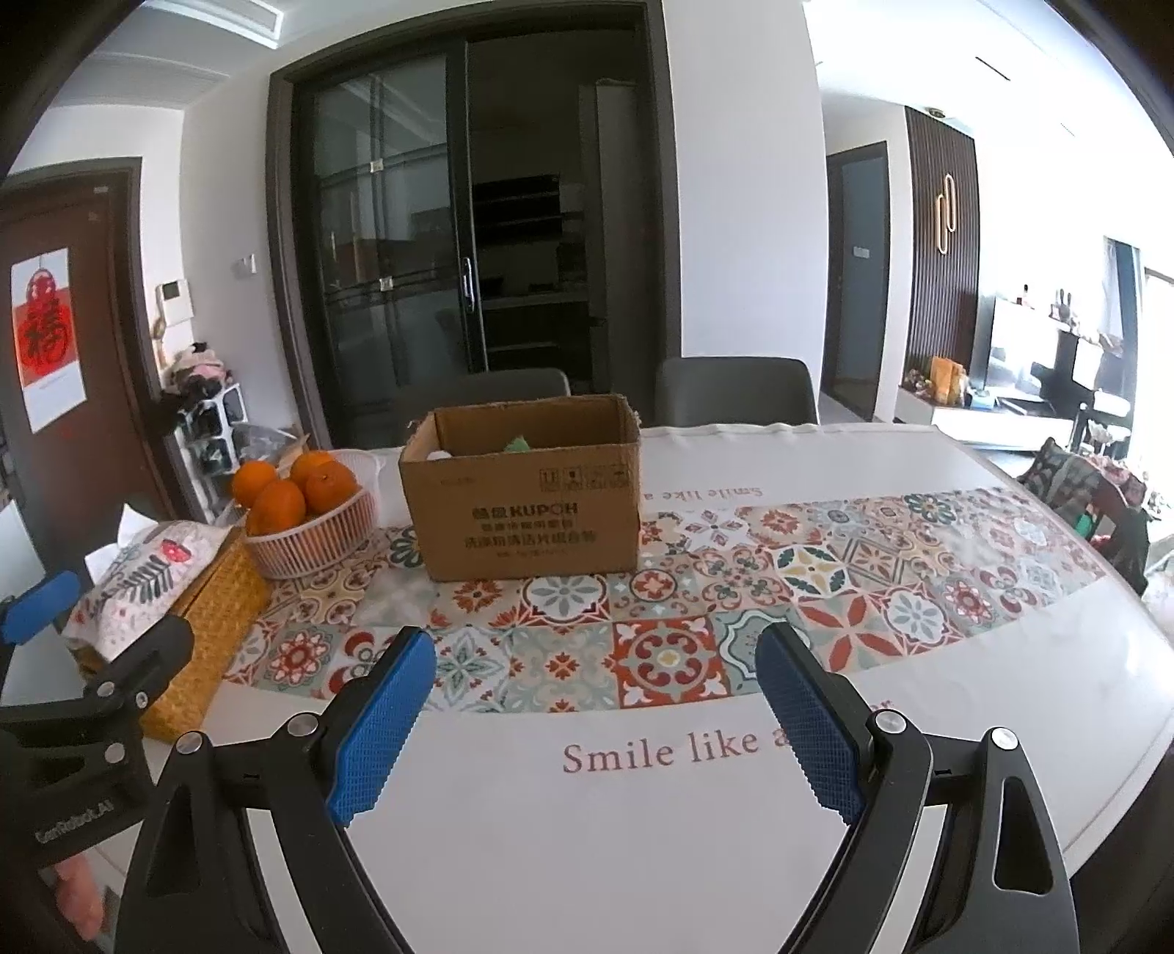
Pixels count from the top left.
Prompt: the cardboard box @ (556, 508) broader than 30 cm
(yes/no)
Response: No

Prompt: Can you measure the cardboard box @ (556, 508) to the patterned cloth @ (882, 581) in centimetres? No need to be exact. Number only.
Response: 37

